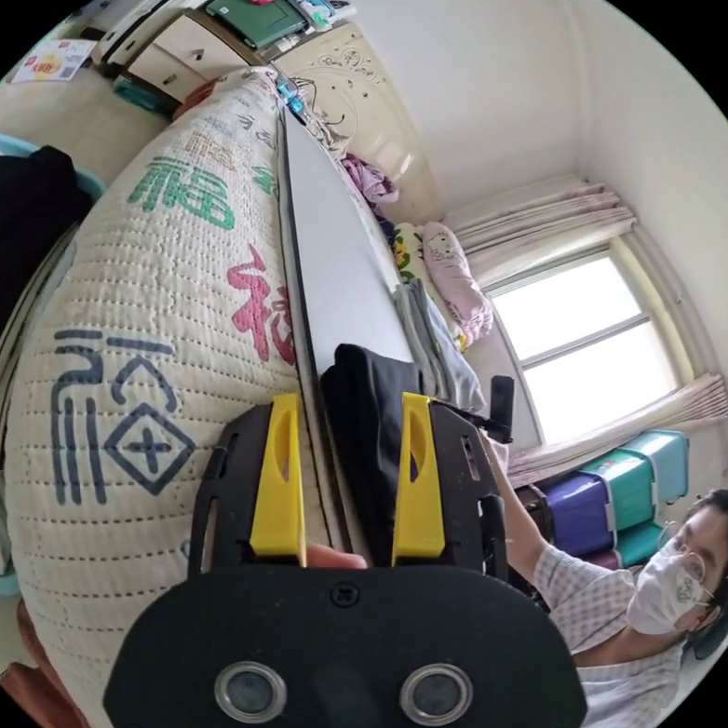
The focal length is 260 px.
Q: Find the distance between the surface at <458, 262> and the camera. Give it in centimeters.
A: 169.8 cm
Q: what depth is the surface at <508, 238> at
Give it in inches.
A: 83.4 in
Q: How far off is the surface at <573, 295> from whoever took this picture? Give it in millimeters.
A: 2050 mm
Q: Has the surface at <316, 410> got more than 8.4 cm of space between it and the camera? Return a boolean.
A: true
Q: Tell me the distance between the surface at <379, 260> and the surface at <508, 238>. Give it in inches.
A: 76.2 in
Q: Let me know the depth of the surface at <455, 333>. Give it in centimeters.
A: 162.0 cm
